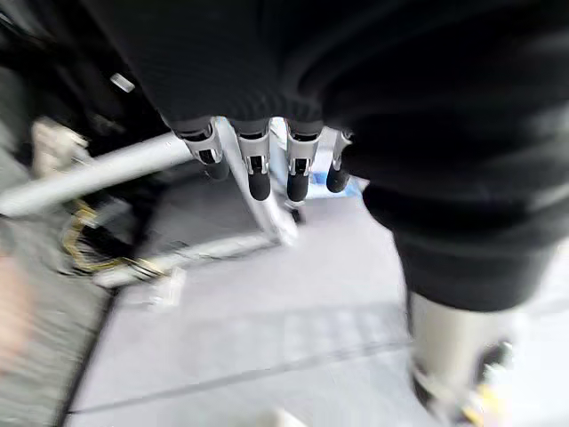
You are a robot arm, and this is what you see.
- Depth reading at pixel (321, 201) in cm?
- 99.9 centimeters
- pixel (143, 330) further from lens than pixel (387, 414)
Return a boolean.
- true
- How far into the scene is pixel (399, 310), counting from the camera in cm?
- 69.0 centimeters
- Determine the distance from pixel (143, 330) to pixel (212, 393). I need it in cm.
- 29.3 centimeters
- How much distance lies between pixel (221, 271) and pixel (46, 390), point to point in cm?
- 53.5 centimeters
